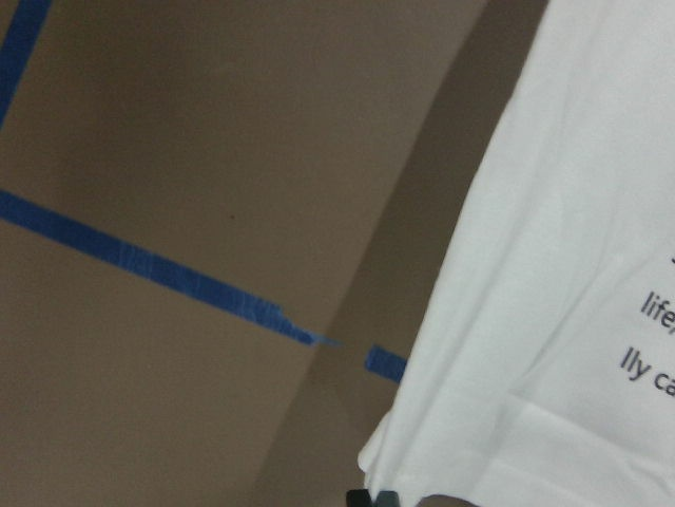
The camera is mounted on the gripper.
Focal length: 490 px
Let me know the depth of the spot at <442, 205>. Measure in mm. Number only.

207

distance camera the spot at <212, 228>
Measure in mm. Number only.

199

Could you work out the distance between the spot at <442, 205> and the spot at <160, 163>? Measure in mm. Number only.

115

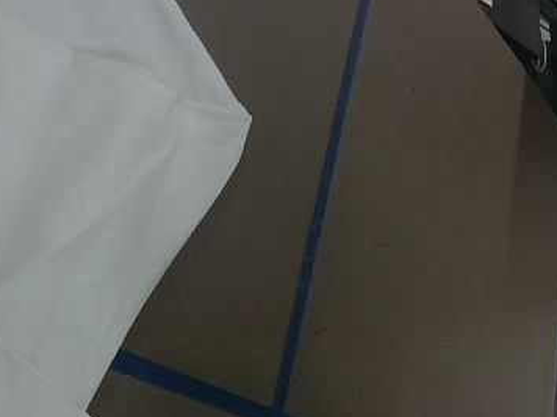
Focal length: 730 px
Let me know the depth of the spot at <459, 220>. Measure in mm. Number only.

584

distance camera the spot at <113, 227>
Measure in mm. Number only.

317

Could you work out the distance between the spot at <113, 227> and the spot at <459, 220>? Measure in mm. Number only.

343

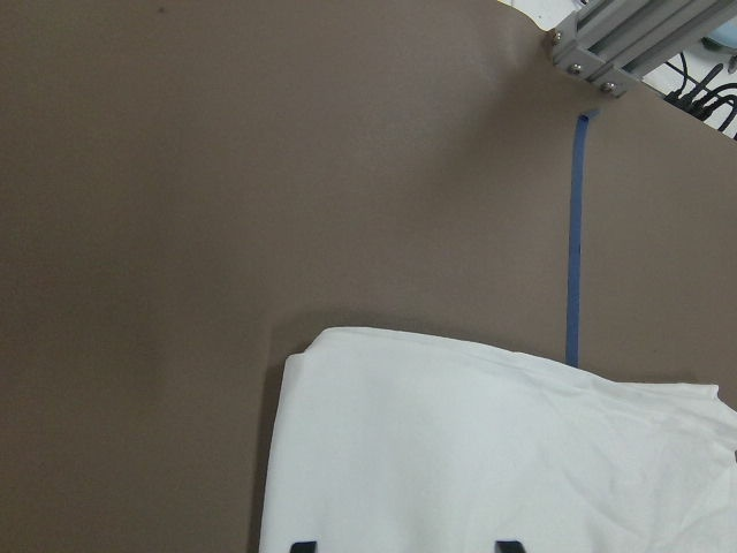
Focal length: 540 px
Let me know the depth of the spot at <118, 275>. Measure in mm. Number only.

233

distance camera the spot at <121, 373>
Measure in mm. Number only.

224

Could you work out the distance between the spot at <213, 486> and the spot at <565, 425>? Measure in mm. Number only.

202

